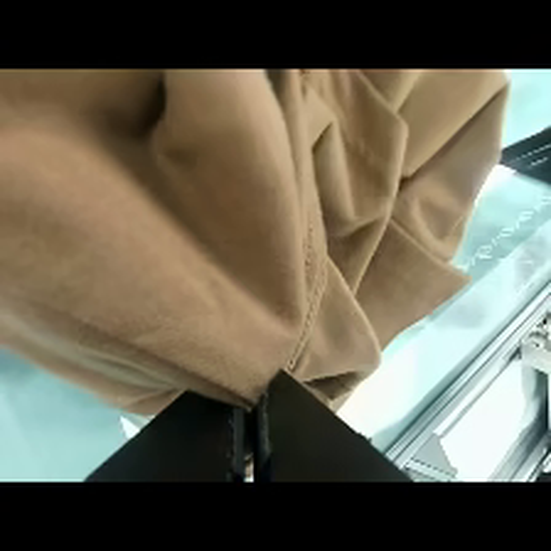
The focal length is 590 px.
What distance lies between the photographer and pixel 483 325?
419 mm

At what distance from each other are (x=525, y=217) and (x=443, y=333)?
0.431 ft

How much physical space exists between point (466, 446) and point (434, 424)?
57mm

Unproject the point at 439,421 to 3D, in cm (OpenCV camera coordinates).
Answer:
(11.9, 8.9, 38.5)

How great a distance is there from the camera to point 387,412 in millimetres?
344

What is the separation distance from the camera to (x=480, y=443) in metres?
0.437

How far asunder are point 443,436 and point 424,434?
0.090 ft

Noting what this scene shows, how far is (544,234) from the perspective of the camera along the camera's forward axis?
471 mm

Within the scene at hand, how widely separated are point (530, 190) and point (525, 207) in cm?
1.4

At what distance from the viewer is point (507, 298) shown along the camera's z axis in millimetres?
442

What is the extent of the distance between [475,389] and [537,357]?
8.5 centimetres

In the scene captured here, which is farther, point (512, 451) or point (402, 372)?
point (512, 451)

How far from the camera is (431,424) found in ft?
1.242

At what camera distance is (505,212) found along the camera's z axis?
422 mm

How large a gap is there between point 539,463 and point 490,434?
116mm

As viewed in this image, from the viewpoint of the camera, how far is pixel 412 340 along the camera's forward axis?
0.355 metres

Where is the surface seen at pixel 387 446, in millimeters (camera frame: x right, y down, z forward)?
(77, 96, 350)

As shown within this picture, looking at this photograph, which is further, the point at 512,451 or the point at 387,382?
the point at 512,451

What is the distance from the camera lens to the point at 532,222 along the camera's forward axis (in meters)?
0.453

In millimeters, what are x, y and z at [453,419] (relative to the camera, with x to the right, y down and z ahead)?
(133, 91, 400)
